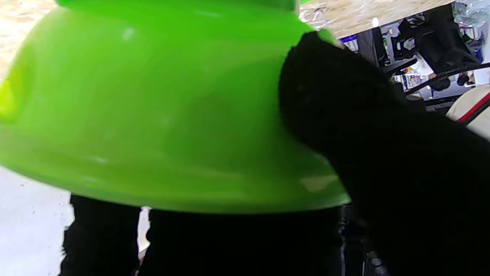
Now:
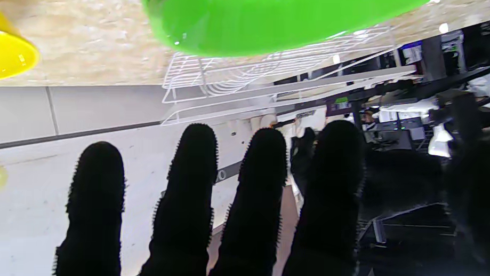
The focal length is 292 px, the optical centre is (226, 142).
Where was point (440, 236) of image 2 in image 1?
hidden
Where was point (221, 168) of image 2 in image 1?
hidden
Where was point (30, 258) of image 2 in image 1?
out of view
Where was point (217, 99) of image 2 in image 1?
hidden
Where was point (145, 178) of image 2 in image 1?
hidden
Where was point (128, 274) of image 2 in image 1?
out of view
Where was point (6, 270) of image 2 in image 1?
out of view
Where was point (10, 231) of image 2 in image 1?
out of view
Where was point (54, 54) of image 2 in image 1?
out of view
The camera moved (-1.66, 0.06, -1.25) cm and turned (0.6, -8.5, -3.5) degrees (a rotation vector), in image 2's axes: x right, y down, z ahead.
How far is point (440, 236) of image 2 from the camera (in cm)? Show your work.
Match in image 1: hidden, so can't triangulate
Depth ≈ 243.6 cm
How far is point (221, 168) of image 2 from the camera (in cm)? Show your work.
Match in image 1: hidden, so can't triangulate
Depth ≈ 89.9 cm
